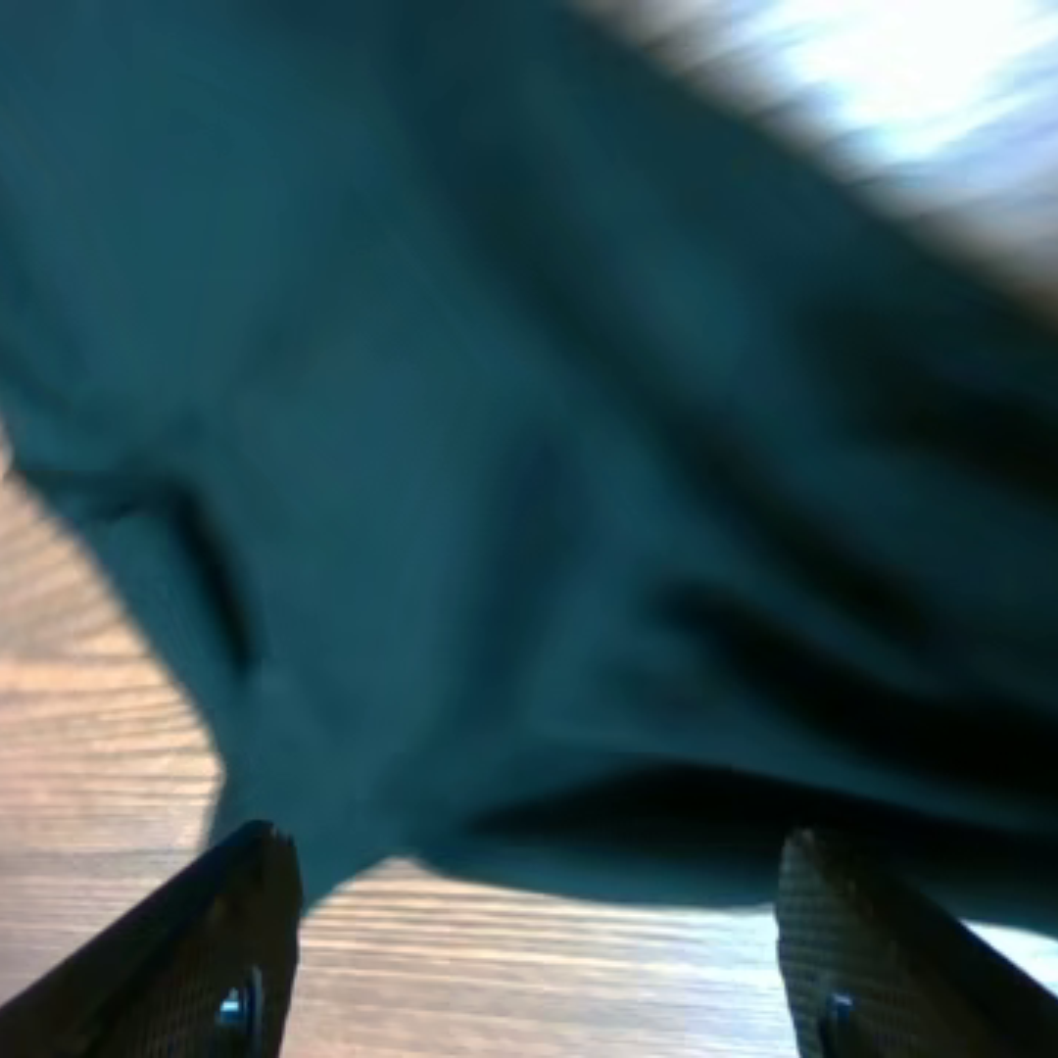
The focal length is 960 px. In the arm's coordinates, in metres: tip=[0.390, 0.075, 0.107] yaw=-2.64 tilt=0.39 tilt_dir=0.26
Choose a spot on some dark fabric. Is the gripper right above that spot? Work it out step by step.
Dark fabric: pixel (650, 542)
Where the gripper would land: (740, 536)
Gap right in the image ≈ -0.019 m
Gap up in the image ≈ -0.004 m
Image right, in the arm's axes = (cos(yaw), sin(yaw)) = (cos(-2.64), sin(-2.64)) = (-0.877, -0.481)
Image up, in the arm's axes = (-sin(yaw), cos(yaw)) = (0.481, -0.877)
Move = gap right × image right + gap up × image up = -0.019 × (-0.877, -0.481) + (-0.004) × (0.481, -0.877) = (0.015, 0.013) m
New position = tip + move = (0.390, 0.075) + (0.015, 0.013) = (0.405, 0.088) m
Distance to move = √(0.015² + 0.013²) = 0.01985 m
Lined up (within 0.02 m)? 0.01985 < 0.02, so yes
